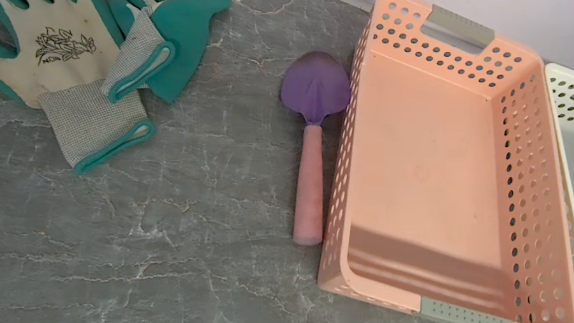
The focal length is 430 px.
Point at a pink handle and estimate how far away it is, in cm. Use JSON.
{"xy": [309, 134], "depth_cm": 41.1}
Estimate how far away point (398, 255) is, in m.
0.409
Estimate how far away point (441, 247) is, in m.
0.429
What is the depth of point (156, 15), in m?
0.396
